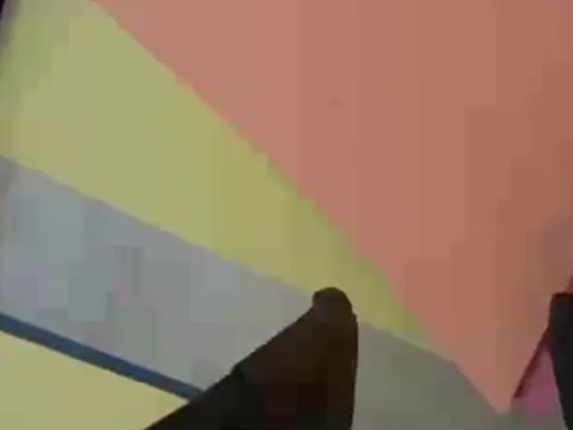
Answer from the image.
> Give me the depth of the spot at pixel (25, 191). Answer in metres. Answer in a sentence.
From the lens, the spot at pixel (25, 191) is about 0.296 m away.
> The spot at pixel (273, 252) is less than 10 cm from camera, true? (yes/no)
no
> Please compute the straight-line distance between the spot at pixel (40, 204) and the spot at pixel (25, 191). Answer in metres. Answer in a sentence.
A straight line from the spot at pixel (40, 204) to the spot at pixel (25, 191) would be 0.015 m long.
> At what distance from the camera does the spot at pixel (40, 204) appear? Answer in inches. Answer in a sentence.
The spot at pixel (40, 204) has a depth from the camera of 11.3 in.
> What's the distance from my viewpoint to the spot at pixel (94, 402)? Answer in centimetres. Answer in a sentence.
Measured from the camera, the spot at pixel (94, 402) is 23.8 cm away.
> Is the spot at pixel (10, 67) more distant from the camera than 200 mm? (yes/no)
yes
